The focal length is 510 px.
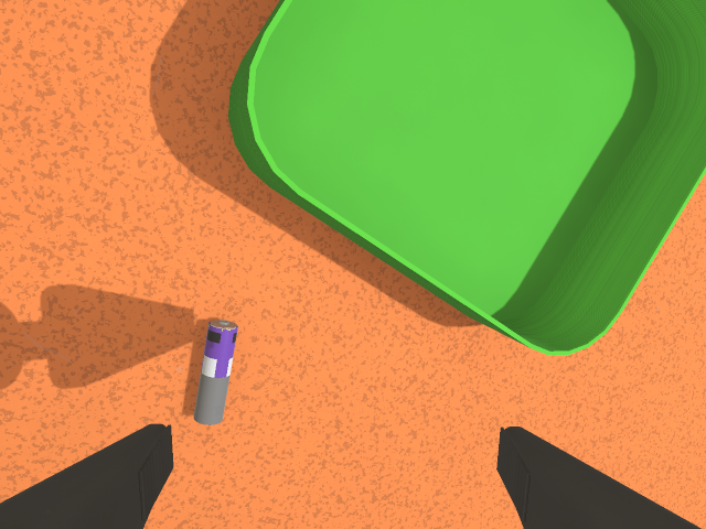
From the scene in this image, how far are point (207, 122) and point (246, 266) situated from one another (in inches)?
2.79

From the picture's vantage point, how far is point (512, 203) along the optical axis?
0.984ft

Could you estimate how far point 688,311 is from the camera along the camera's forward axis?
0.38 meters

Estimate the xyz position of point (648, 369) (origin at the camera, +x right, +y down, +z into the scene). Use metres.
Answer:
(0.217, 0.077, 0.373)

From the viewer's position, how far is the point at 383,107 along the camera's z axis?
0.26 m

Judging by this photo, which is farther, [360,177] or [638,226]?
[638,226]

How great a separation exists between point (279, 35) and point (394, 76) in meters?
0.06

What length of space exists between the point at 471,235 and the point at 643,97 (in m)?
0.15

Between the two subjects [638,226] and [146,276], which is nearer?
[146,276]

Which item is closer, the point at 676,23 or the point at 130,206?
the point at 130,206

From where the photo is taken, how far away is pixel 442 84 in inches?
10.64

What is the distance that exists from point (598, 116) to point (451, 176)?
0.11 metres

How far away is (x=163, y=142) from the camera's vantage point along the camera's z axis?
0.23 meters

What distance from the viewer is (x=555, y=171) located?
0.31m

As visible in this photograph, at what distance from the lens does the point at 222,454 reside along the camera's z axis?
27.0 centimetres

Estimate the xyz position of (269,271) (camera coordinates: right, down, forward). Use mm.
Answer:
(-43, 4, 260)

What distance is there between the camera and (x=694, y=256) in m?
0.37
